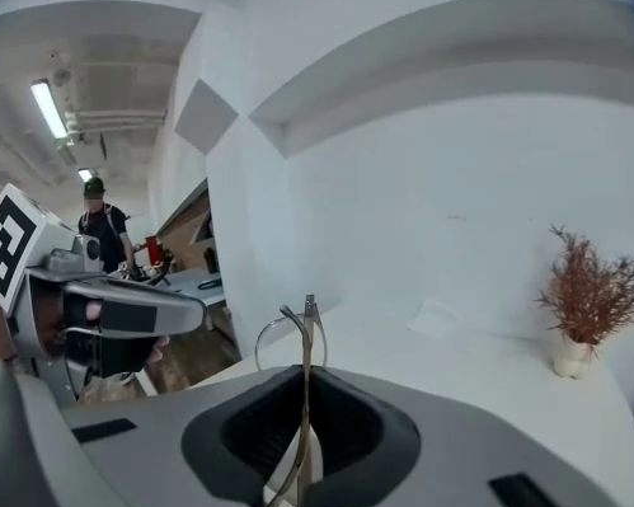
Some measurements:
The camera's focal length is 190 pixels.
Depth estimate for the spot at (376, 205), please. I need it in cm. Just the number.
53.5
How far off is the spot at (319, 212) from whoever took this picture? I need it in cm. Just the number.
67.8
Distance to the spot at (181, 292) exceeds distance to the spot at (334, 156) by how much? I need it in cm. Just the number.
39.4
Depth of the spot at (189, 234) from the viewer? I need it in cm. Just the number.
192.6
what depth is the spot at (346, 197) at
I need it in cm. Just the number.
59.7
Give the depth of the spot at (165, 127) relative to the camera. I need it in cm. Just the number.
188.1
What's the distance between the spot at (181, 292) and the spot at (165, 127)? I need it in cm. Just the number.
238.0
